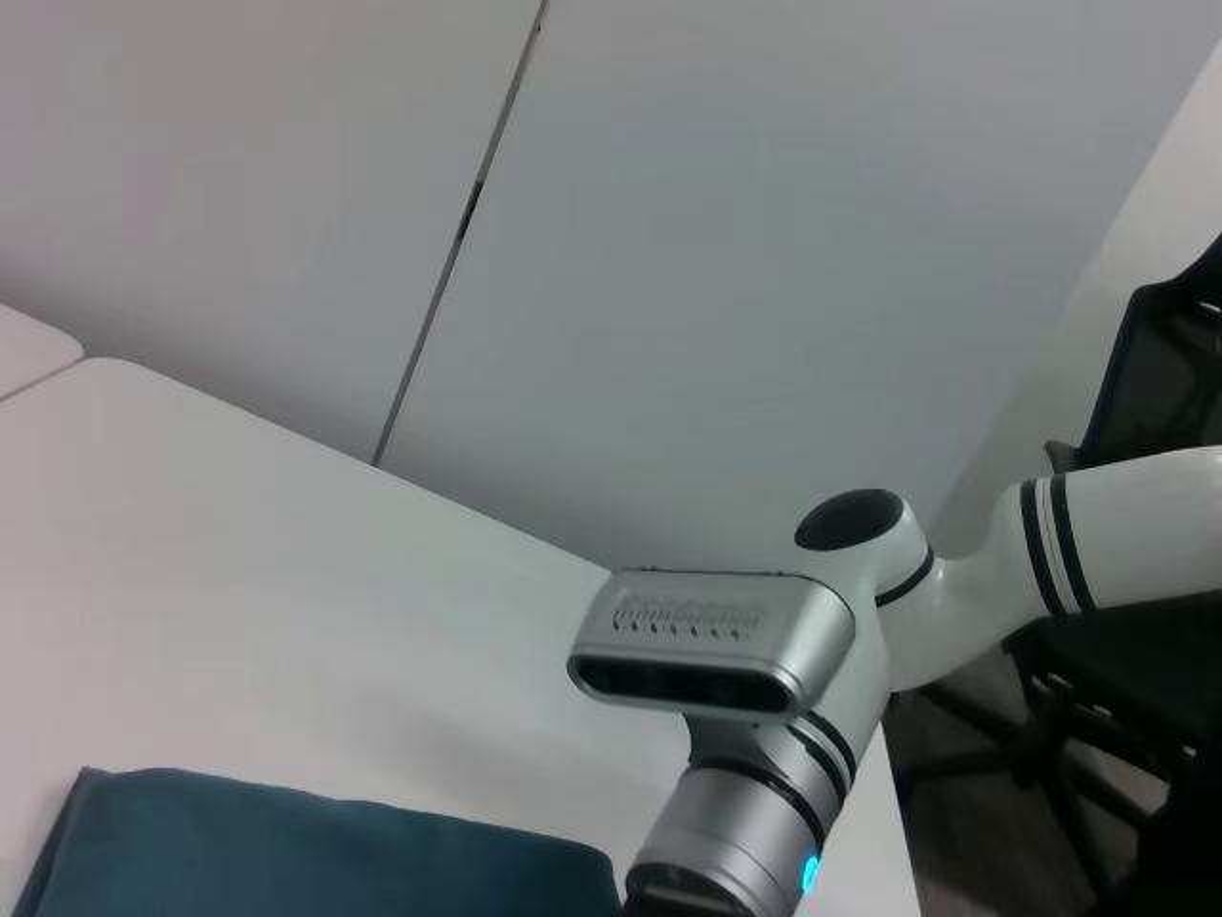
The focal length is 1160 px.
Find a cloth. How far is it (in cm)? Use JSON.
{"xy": [146, 841], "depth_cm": 45.3}
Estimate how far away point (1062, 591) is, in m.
0.456
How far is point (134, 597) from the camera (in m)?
0.592
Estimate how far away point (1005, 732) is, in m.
2.437
